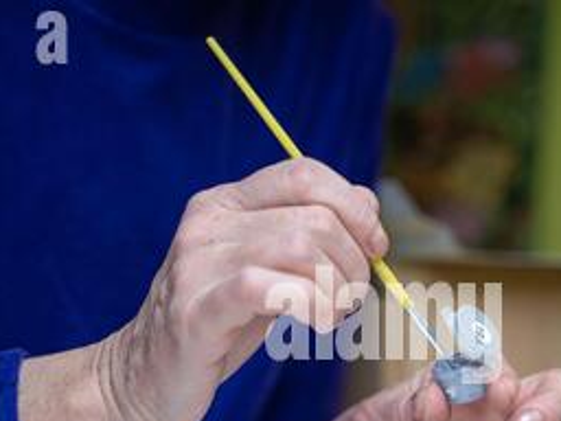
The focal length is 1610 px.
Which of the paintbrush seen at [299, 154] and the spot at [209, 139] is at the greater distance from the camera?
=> I think the spot at [209, 139].
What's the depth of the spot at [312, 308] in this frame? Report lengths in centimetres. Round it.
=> I'd estimate 62 centimetres.
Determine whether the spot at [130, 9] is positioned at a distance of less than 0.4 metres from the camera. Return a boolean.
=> False
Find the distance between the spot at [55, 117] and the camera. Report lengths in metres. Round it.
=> The depth is 0.78 metres.
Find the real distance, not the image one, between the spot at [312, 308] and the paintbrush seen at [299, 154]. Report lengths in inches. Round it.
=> My estimate is 4 inches.
